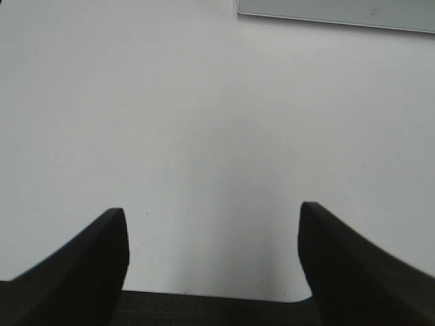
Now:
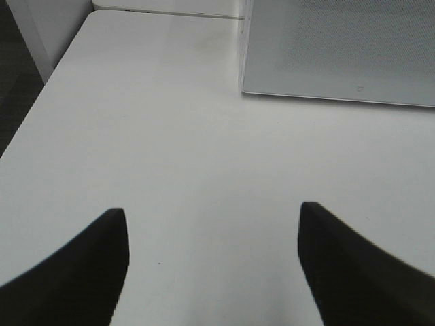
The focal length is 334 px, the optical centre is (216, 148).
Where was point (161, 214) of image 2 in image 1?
[148, 161]
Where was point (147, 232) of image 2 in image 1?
[134, 181]
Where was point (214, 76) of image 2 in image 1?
out of view
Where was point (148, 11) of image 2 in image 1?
out of view
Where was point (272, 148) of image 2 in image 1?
[270, 84]
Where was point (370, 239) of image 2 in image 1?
[367, 188]
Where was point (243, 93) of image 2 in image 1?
[239, 14]
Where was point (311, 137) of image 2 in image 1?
[315, 71]
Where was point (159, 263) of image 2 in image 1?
[147, 214]
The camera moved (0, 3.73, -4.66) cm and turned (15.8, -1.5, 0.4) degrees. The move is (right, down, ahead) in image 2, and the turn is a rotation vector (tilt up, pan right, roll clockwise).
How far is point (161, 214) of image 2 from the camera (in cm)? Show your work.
Match in image 1: (148, 161)
Lens distortion: small
Without the rotation = (148, 161) rotated by (-15.8, 1.5, -0.4) degrees = (154, 257)
Disparity in y = 257 - 214 = 43 px
Pixels from centre = 257 - 148 = 109 px
Depth = (focal length * move down - pixels from centre * move ahead) / disparity = (334 * 3.73 - 109 * (-4.66)) / 43 = (1245.82 - (-507.94)) / 43 = 1753.76 / 43 = 40.8 cm
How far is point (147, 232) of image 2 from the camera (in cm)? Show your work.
Match in image 1: (134, 181)
Lens distortion: small
Without the rotation = (134, 181) rotated by (-15.8, 1.5, -0.4) degrees = (139, 279)
Disparity in y = 279 - 232 = 47 px
Pixels from centre = 279 - 148 = 131 px
Depth = (focal length * move down - pixels from centre * move ahead) / disparity = (334 * 3.73 - 131 * (-4.66)) / 47 = (1245.82 - (-610.46)) / 47 = 1856.28 / 47 = 39.5 cm
